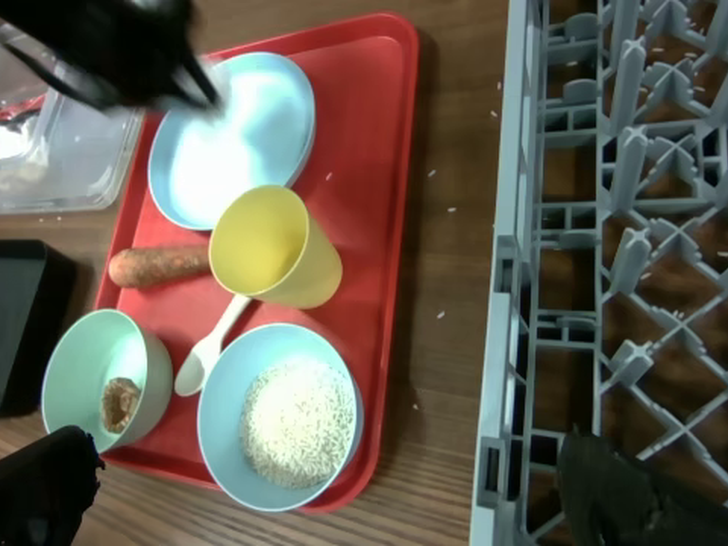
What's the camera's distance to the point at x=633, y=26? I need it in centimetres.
The camera is 30.8 centimetres from the point at x=633, y=26.

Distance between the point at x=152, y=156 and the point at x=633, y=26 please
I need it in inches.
About 16.2 inches apart.

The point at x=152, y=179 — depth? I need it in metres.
It's 0.468 metres away.

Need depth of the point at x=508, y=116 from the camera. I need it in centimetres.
26.3 centimetres.

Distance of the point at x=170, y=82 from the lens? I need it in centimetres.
Depth: 32.8 centimetres.

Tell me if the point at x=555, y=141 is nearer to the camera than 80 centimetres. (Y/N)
Y

